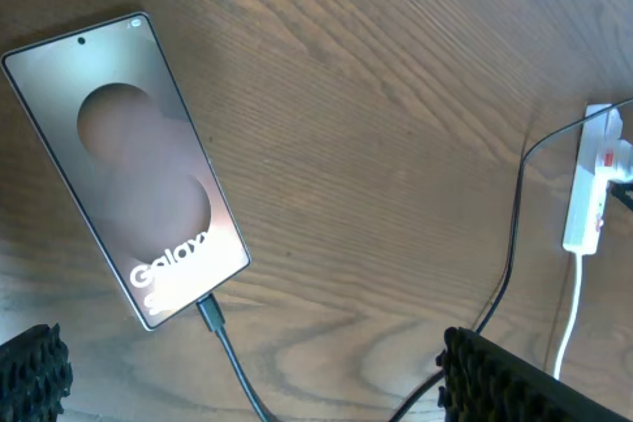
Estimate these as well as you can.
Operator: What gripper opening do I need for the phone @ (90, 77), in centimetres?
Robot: 7.7 centimetres.
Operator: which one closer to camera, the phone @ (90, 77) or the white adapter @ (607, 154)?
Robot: The phone.
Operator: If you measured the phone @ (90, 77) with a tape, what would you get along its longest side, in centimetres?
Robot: 16.1 centimetres.
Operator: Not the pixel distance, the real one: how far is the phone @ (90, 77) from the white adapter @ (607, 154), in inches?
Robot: 24.9 inches.
